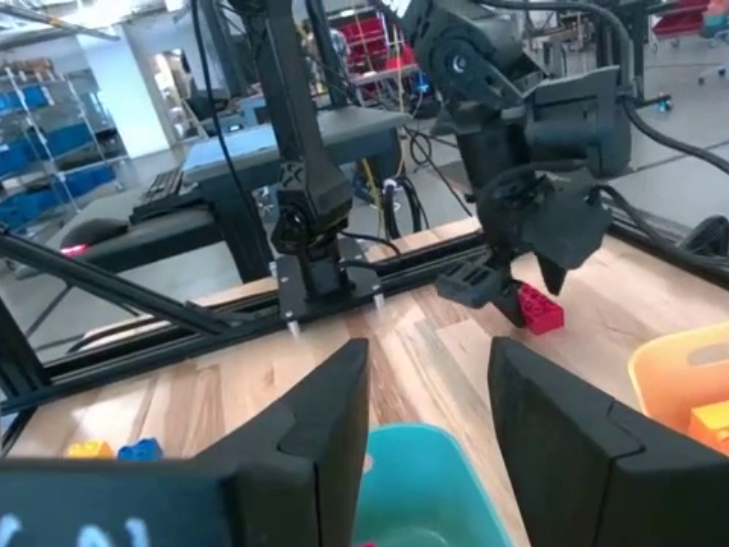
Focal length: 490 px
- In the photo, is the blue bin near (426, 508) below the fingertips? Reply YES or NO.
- YES.
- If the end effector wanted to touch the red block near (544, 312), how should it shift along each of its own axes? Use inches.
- Go 5.7 inches right, 5.7 inches down and 13.2 inches forward.
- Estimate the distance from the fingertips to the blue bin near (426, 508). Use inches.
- My estimate: 9.0 inches.
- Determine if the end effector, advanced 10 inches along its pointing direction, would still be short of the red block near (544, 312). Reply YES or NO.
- YES
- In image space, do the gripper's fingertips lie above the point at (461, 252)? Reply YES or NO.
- NO.
